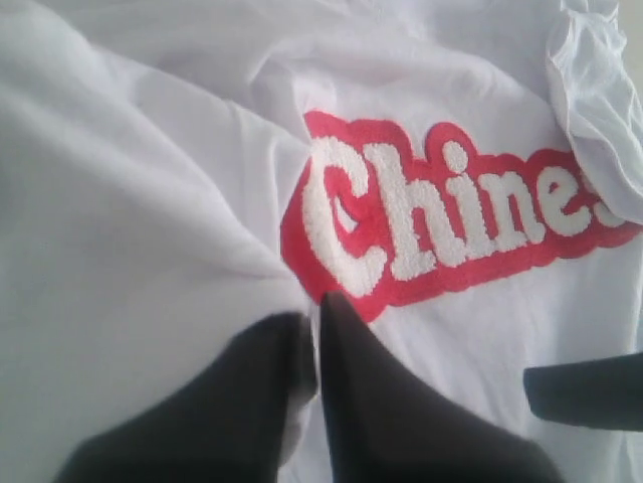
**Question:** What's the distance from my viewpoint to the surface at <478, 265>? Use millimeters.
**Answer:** Estimated at 247mm.

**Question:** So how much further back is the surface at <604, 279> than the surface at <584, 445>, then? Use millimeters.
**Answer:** 44mm more distance.

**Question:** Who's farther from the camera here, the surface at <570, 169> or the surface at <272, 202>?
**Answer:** It would be the surface at <570, 169>.

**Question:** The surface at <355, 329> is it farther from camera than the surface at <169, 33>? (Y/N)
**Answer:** N.

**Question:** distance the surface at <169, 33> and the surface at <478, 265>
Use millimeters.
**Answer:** My estimate is 175mm.

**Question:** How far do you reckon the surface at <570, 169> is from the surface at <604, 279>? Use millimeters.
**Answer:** They're about 68mm apart.

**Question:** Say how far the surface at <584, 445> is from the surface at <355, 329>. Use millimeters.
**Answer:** It's about 215mm.

